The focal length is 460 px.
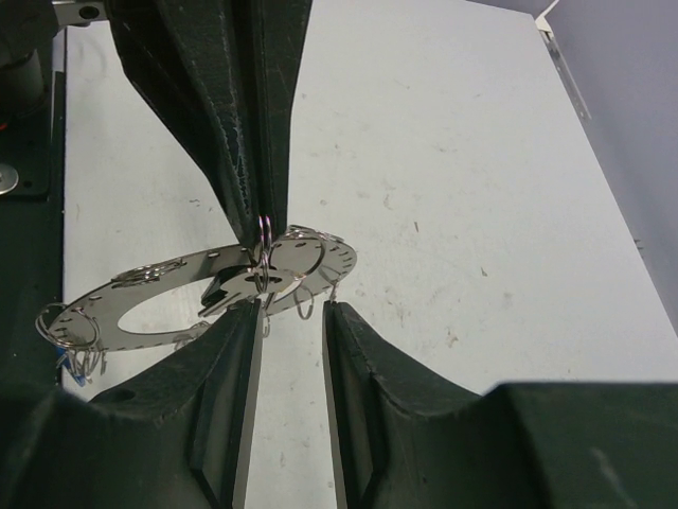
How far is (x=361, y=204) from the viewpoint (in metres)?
0.494

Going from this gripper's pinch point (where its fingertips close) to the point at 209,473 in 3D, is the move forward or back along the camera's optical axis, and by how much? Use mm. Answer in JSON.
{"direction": "back", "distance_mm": 77}

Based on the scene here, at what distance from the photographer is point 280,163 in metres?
0.134

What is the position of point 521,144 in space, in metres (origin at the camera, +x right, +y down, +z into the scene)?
(0.249, -0.150, 0.650)

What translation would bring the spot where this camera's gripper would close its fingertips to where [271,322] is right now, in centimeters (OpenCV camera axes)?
(-4.4, 4.2, 25.2)

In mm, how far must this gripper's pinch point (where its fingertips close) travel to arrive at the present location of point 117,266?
271

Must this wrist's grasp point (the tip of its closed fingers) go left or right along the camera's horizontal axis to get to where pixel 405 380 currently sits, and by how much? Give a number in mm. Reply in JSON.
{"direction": "right", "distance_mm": 27}

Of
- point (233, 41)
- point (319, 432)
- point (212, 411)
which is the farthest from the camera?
point (319, 432)

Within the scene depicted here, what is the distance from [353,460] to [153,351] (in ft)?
0.998

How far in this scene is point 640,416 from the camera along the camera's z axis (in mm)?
35

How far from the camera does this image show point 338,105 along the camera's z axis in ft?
1.762

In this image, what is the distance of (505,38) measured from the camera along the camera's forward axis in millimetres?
742

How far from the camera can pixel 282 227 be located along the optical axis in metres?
0.144

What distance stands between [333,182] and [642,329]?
435 millimetres

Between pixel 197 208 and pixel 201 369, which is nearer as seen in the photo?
pixel 201 369

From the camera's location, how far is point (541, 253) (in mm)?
579

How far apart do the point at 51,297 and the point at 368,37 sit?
0.492 metres

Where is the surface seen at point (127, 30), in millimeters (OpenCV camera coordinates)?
(-64, -68, 133)

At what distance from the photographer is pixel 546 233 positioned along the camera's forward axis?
1.960ft

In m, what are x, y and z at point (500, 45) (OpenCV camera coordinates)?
(0.248, -0.324, 0.729)

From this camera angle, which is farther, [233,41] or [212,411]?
[233,41]

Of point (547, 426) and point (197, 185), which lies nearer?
point (547, 426)

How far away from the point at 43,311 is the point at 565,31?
874mm

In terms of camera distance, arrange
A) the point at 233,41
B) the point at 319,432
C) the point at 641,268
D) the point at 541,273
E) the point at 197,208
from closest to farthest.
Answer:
the point at 233,41
the point at 319,432
the point at 197,208
the point at 541,273
the point at 641,268

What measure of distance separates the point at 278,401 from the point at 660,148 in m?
0.645

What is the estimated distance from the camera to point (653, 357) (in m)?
0.589

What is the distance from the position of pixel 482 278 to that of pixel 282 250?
41.1 centimetres
